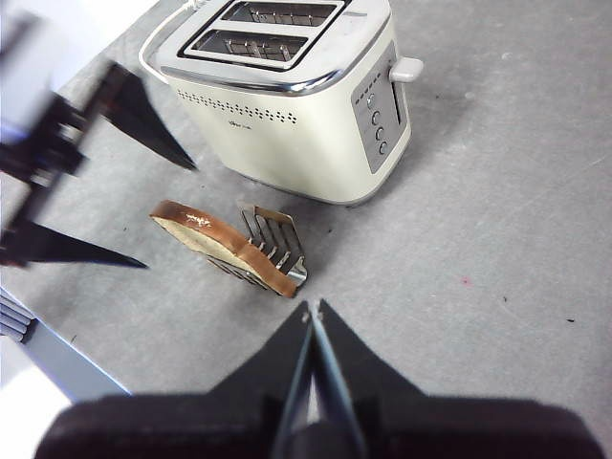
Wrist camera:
The horizontal and vertical correction to target the toaster at [292, 90] is 2 cm left and 5 cm up.
Depth-wise, along the approach, the toaster at [292, 90] lies in front of the fingers by 28 cm.
Centering the tool tip on the bread at [207, 234] calls for a sideways translation of 9 cm left.
The bread at [207, 234] has a depth from the camera of 35 cm.
